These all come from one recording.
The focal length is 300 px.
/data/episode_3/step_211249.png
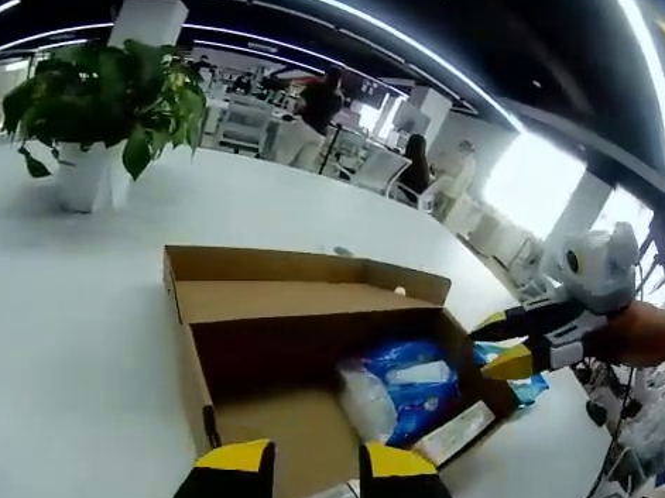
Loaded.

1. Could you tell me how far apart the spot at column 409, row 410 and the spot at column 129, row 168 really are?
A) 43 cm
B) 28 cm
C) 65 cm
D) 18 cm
A)
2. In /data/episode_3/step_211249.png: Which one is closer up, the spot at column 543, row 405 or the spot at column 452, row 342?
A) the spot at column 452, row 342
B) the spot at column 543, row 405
A)
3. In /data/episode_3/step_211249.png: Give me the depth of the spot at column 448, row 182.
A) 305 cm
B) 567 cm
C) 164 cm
A)
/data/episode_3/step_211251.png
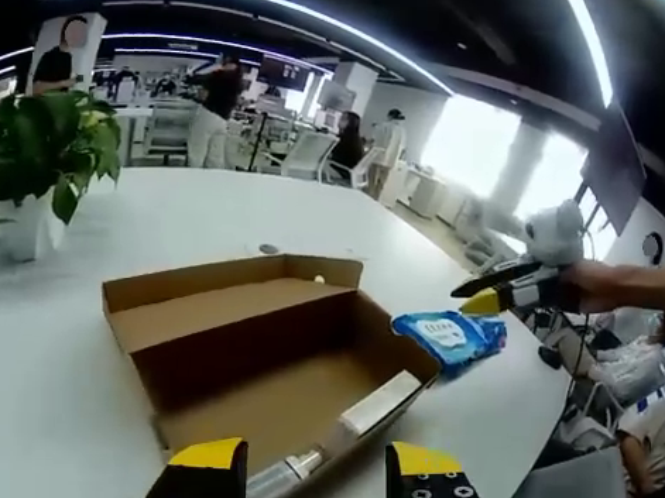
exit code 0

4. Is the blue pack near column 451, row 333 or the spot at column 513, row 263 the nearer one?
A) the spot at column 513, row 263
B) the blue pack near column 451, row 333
A)
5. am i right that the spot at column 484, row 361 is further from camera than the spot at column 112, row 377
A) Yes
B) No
A)
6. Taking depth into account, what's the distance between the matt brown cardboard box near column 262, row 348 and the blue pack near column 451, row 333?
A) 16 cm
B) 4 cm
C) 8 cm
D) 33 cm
D)
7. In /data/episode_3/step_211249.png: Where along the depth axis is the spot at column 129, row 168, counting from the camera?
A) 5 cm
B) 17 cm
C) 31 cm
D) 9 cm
C)
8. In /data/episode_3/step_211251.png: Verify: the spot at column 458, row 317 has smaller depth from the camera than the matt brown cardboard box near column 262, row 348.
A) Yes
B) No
B)
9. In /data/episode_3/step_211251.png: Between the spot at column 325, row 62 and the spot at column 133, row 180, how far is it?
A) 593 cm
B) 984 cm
A)
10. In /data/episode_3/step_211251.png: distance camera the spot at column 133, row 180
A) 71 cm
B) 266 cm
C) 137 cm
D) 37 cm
A)
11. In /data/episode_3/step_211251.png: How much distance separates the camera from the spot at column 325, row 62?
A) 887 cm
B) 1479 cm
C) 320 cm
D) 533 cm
D)
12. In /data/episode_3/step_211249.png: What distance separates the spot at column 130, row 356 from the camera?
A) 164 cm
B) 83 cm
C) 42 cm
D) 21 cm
D)
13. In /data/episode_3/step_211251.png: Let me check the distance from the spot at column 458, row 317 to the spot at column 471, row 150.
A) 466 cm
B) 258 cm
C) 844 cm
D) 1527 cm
A)
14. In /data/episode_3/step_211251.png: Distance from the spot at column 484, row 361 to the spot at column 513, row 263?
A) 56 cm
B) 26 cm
B)
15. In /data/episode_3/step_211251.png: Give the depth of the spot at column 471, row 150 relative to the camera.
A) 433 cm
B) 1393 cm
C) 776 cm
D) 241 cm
A)
